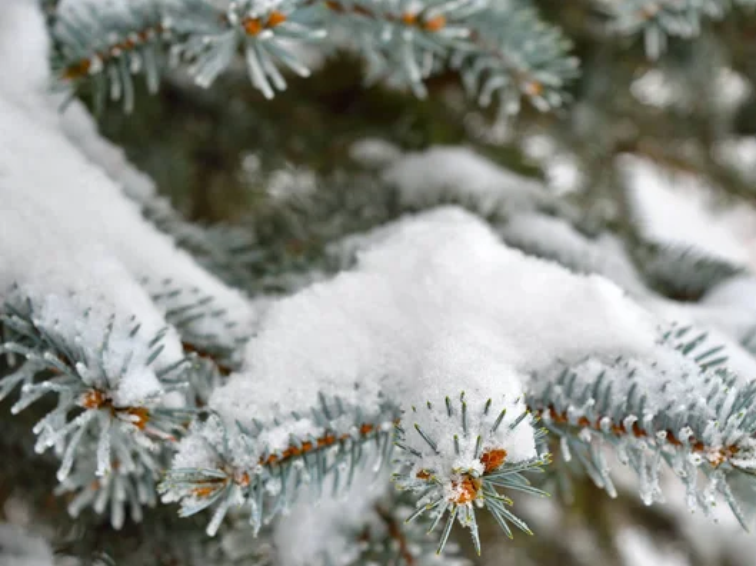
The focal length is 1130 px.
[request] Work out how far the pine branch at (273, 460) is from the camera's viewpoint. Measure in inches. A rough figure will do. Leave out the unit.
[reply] 17
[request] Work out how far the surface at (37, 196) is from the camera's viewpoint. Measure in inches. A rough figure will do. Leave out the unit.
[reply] 19
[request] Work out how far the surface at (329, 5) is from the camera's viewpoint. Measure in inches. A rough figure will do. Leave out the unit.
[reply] 21
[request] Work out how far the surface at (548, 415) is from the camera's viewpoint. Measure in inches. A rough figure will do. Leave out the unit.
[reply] 17
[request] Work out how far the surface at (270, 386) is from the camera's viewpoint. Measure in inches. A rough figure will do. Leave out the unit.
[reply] 18
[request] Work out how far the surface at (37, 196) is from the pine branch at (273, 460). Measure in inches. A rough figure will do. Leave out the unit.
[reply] 6
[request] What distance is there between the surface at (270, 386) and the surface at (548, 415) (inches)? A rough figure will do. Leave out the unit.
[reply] 4
